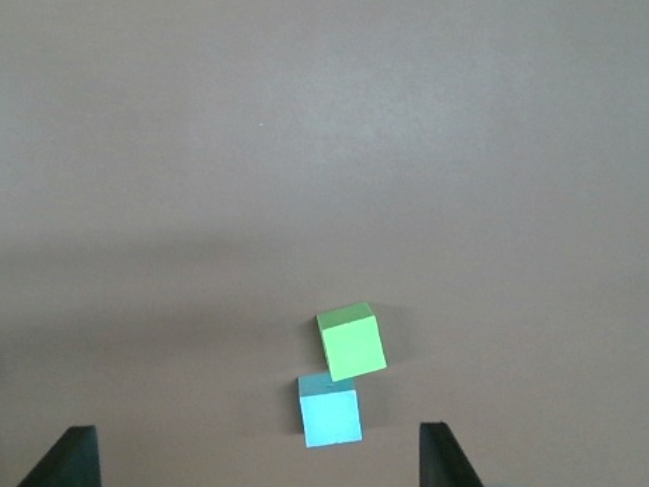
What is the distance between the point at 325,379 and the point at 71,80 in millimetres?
432

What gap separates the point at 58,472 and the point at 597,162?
0.643 m

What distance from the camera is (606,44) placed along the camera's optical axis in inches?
23.96

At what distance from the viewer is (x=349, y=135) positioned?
0.602m

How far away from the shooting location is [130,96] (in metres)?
0.576

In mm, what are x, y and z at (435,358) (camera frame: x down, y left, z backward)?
(134, -130, -649)

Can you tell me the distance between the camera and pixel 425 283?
2.079ft

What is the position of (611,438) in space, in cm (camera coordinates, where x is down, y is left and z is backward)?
(23.8, -34.9, -68.2)

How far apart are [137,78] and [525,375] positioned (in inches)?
22.06

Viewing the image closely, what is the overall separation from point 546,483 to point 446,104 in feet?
1.560

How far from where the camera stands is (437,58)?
1.958ft

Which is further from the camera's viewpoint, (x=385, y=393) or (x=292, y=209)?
(x=385, y=393)

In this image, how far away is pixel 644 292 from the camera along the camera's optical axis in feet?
2.153

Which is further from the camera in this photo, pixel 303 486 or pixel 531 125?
pixel 303 486

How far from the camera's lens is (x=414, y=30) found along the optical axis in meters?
0.590

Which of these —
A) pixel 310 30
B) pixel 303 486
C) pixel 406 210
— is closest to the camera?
pixel 310 30

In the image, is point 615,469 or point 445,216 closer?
point 445,216

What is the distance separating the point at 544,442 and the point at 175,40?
0.636m

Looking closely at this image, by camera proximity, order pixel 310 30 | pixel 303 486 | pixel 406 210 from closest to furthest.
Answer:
pixel 310 30 < pixel 406 210 < pixel 303 486

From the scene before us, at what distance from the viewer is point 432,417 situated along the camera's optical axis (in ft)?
2.165

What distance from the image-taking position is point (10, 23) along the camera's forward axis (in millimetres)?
554

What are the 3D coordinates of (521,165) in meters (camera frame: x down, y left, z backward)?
(-0.088, -0.221, -0.622)

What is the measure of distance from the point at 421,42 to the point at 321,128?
0.143 metres
